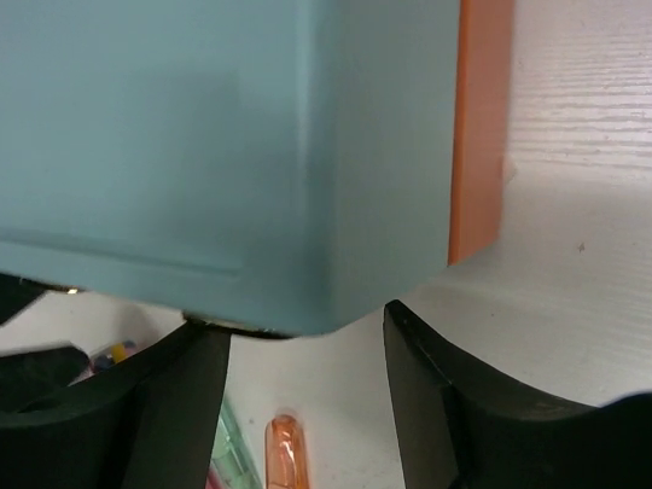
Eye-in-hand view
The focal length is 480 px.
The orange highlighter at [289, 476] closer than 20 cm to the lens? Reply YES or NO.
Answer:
NO.
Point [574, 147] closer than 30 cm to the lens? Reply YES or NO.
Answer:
YES.
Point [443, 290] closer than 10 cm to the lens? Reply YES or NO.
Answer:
NO.
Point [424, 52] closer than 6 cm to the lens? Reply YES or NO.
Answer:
NO.
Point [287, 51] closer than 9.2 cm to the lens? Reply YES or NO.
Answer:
YES.
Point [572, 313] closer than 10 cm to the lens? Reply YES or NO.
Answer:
NO.
